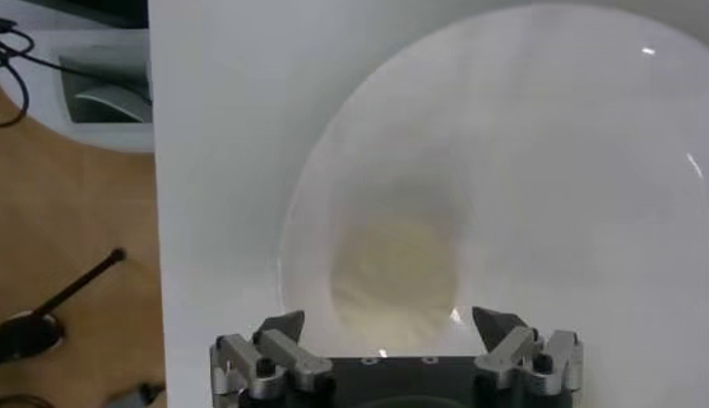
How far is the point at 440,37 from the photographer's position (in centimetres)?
23.5

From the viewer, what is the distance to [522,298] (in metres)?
0.265

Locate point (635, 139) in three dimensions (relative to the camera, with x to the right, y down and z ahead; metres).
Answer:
(0.169, -0.039, 0.246)

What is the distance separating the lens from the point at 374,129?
25.0 cm

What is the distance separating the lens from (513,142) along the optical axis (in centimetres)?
25.3

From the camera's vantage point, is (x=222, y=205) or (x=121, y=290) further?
(x=121, y=290)

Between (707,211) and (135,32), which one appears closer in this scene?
(707,211)

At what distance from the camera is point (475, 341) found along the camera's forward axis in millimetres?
270

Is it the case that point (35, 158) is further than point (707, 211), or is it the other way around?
point (35, 158)

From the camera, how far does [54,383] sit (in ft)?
3.690

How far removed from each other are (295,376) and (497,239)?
164 mm

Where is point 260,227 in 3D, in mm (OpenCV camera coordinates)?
(-61, 16, 277)

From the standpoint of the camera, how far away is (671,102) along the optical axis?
0.779 feet

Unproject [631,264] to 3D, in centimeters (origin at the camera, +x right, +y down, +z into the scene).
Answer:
(17.5, 3.8, 25.5)

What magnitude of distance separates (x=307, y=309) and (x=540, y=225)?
155 millimetres

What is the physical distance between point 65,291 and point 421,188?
0.982 metres

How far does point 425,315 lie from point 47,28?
862 mm

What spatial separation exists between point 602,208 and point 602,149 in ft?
0.118

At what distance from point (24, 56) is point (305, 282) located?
0.816 metres

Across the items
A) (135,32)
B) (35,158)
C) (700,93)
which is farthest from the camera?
(35,158)

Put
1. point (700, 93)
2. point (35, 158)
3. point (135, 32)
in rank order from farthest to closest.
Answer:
1. point (35, 158)
2. point (135, 32)
3. point (700, 93)

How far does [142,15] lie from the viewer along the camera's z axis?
746mm

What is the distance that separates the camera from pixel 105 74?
0.820m
